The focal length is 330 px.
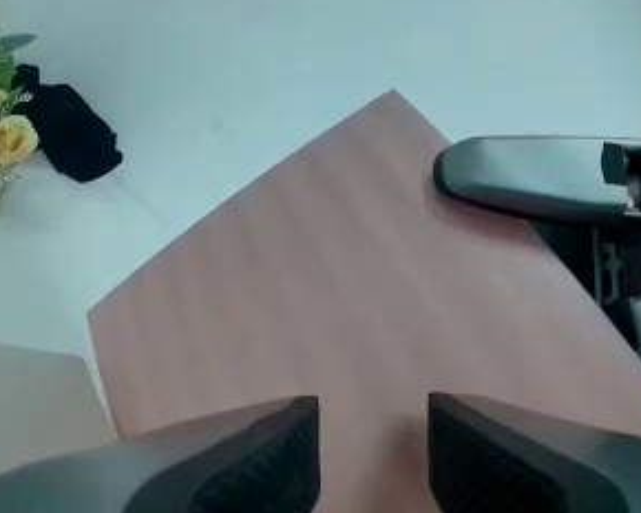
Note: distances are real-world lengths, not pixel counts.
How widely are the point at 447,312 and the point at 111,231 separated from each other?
47.1 centimetres

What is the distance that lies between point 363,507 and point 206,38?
2.184 feet

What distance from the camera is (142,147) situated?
563 mm

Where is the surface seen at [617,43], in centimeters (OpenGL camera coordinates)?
(103.8, 76.8, -75.6)

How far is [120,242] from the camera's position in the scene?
445 mm

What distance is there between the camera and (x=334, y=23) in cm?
56.0

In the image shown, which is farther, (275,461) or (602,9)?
(602,9)

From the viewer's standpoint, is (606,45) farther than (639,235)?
Yes

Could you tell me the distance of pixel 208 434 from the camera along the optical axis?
89 millimetres

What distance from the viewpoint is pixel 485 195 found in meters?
0.120

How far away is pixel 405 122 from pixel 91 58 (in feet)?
1.990

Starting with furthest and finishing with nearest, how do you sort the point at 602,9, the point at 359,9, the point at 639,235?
the point at 602,9
the point at 359,9
the point at 639,235

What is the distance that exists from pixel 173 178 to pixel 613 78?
4.593 feet

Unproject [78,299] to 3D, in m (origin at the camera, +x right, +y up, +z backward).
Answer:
(-0.247, -0.046, -0.315)

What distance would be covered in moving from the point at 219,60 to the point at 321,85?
195mm

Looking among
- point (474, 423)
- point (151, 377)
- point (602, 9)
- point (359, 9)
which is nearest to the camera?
point (474, 423)

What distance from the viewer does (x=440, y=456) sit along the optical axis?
10.2 centimetres

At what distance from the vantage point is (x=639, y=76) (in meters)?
0.841

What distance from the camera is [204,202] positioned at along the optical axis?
628 mm

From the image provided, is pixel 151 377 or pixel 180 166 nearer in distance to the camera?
pixel 151 377

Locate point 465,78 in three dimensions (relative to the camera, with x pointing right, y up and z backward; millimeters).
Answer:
(331, 423, -671)

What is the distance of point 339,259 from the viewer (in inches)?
5.98

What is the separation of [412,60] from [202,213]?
537 mm
